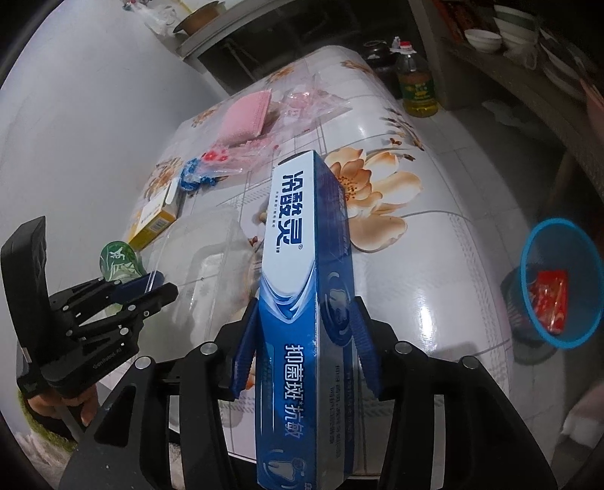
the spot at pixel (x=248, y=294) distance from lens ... 178mm
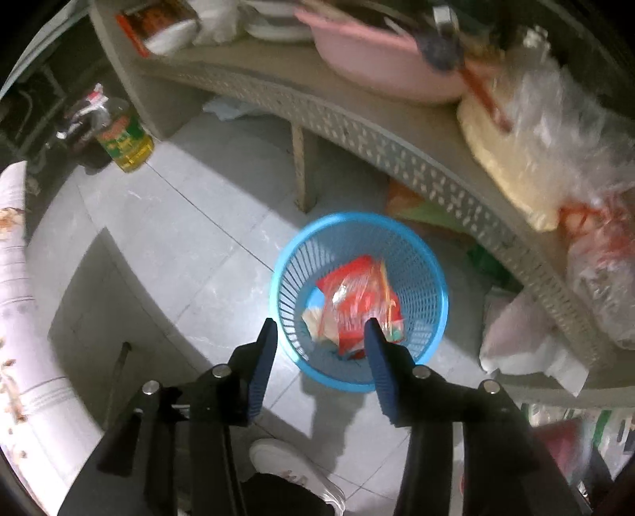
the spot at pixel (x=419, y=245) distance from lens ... 336mm
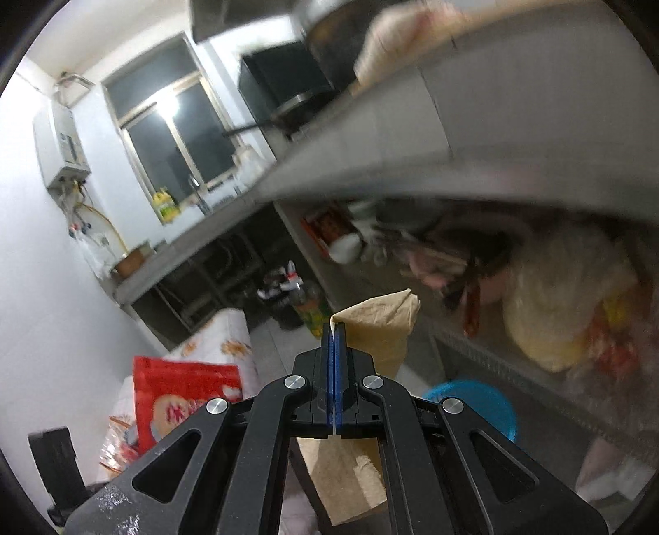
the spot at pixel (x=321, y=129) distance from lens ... 231mm
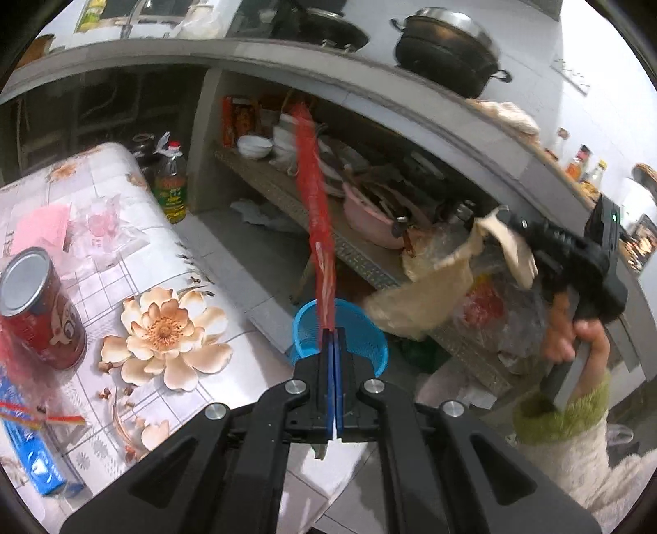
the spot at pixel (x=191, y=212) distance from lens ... 1014mm
